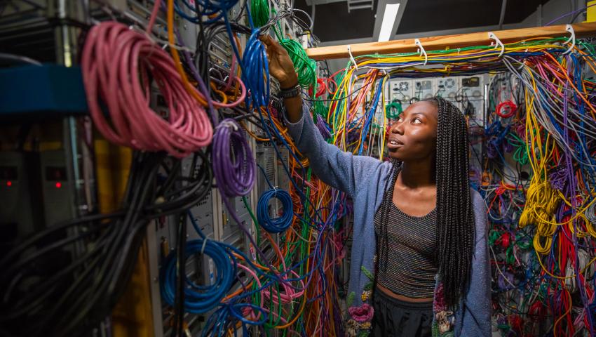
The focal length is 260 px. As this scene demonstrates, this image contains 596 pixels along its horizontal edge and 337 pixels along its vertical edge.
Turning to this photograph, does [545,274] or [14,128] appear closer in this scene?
[14,128]

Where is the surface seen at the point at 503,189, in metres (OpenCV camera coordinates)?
(2.04, 0.21, 2.57)

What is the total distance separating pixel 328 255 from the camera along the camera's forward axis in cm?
205

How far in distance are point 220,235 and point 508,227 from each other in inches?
117

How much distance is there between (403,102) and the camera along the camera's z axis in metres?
2.82

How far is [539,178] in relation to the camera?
186 centimetres

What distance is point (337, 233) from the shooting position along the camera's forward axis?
2457 mm

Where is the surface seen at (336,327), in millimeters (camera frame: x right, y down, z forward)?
(307, 1275, 2078)

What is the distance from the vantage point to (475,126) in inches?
107

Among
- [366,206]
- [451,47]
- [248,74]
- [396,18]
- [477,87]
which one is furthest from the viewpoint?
[396,18]

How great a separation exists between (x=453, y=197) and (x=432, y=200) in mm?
84

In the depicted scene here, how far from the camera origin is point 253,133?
118cm

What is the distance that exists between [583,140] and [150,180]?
7.87 feet

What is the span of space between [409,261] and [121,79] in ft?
3.92

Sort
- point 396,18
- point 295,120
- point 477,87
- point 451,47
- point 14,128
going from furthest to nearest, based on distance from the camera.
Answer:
1. point 396,18
2. point 477,87
3. point 451,47
4. point 295,120
5. point 14,128

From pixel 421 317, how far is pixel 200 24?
134 centimetres

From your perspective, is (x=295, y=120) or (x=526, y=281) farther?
(x=526, y=281)

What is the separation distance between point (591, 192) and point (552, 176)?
0.22 m

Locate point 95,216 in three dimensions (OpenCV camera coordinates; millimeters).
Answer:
(-327, 78, 418)

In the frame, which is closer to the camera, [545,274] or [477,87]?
[545,274]

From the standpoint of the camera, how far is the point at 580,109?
1612 mm

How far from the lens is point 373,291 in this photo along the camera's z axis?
125cm

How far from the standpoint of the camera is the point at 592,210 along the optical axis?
1740mm
